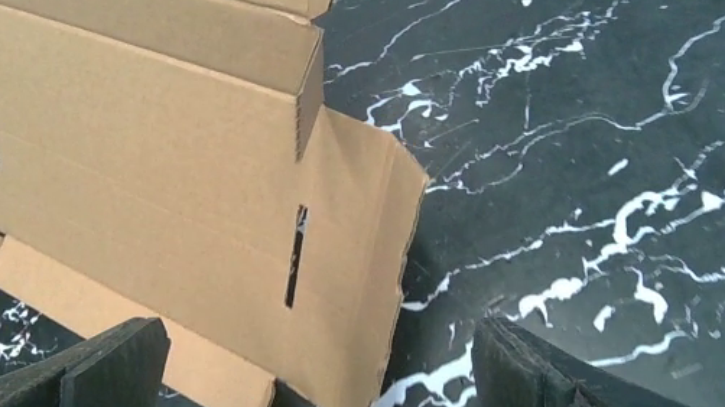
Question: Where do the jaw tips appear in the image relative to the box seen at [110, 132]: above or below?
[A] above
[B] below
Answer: [B]

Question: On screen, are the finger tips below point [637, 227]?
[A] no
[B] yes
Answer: [B]

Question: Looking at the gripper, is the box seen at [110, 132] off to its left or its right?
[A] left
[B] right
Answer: [A]

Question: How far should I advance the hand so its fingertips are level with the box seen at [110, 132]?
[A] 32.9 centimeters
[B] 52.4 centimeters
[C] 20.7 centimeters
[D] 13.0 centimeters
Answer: [D]

